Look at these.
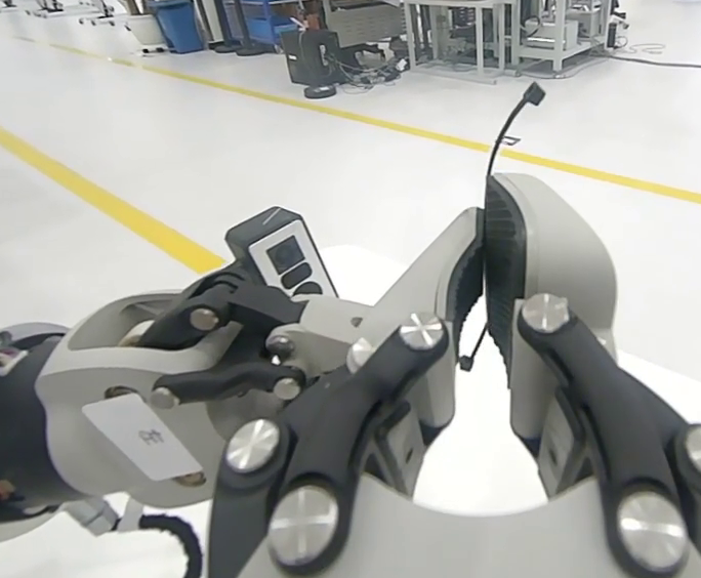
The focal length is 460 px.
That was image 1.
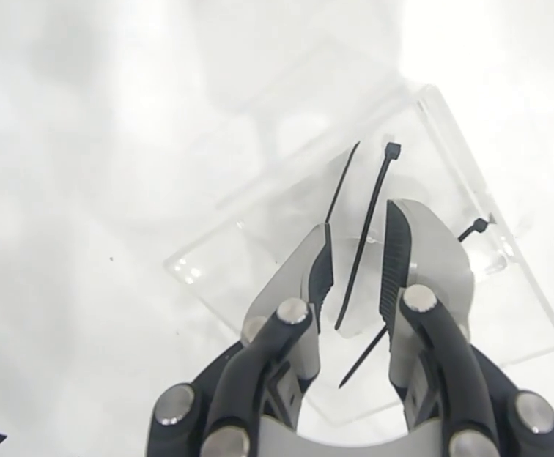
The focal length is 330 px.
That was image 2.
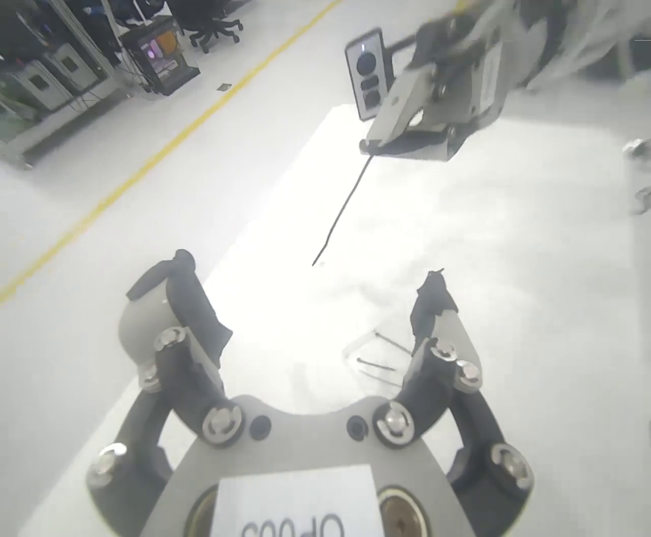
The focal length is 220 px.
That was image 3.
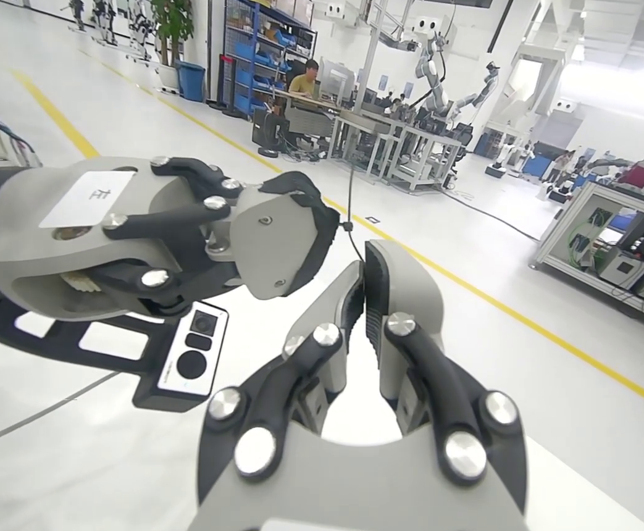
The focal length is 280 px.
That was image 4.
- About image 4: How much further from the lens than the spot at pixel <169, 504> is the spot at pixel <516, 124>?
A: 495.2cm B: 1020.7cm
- A
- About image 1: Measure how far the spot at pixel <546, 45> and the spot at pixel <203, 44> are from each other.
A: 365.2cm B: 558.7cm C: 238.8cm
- A
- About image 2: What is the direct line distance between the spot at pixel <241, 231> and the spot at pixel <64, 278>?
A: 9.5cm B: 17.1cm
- A
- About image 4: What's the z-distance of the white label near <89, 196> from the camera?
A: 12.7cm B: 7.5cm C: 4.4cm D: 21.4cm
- A
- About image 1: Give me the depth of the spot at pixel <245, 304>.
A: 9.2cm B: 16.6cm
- B
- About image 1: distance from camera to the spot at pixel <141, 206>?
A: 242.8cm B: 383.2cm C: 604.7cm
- A
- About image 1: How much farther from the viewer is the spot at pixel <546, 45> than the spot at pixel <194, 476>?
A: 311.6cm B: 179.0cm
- A
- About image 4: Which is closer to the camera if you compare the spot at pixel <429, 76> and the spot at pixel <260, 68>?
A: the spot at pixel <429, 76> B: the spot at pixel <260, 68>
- A
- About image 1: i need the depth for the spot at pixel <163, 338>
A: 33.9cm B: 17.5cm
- B
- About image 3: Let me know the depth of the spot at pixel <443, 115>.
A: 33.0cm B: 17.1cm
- B
